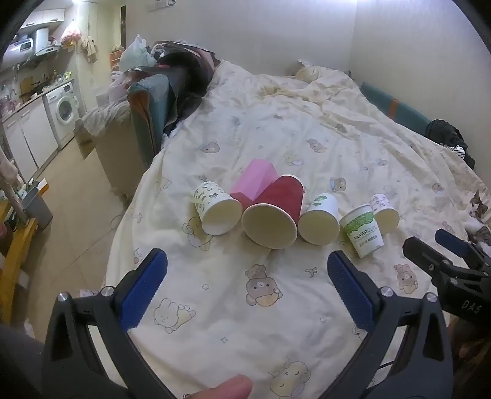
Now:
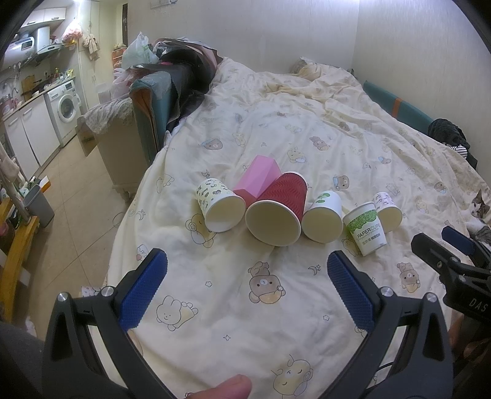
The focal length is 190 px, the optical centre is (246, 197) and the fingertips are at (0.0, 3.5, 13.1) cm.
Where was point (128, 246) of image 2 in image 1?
[125, 250]
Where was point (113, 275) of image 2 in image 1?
[111, 278]
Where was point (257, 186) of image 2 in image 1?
[254, 189]
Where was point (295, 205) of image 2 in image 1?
[291, 208]
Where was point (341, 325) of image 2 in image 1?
[338, 327]
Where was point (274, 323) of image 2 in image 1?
[271, 325]
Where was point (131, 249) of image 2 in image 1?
[128, 253]
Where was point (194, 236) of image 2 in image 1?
[191, 239]
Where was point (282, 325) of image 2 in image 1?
[279, 327]
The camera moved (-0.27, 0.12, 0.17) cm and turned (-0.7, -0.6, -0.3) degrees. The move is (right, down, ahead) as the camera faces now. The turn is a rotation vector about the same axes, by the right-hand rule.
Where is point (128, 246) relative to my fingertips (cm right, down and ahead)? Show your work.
Same point in image 1: (125, 250)
Lens distortion: too large to triangulate
Depth ≈ 23.7 cm
Right of the camera ≈ -17.7 cm
Down from the camera ≈ 7.4 cm
Offset = (right, down, depth) - fingertips = (-17.7, 7.4, 23.7) - (0.0, 3.5, 13.1) = (-17.7, 3.9, 10.6) cm
Is that point where the fingertips would close? no
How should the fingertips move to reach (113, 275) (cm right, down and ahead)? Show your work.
Same point in image 1: (111, 278)
Lens distortion: too large to triangulate
Depth ≈ 21.5 cm
Right of the camera ≈ -20.1 cm
Down from the camera ≈ 11.8 cm
Offset = (right, down, depth) - fingertips = (-20.1, 11.8, 21.5) - (0.0, 3.5, 13.1) = (-20.1, 8.3, 8.4) cm
Is that point where the fingertips would close? no
